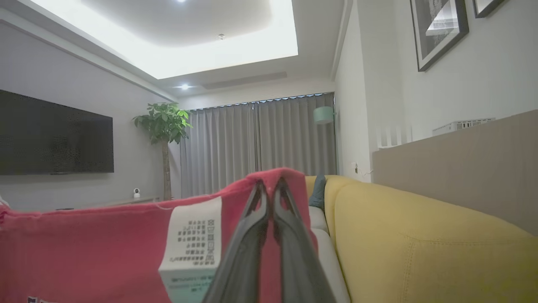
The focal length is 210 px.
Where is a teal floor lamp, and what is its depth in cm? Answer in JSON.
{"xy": [323, 114], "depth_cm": 307.7}
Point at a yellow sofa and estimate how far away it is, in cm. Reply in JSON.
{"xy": [420, 244], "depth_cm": 38.6}
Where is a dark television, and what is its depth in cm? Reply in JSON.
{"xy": [55, 134], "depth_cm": 201.7}
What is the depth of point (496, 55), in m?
0.740
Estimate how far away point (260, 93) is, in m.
3.878
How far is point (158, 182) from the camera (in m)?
3.571
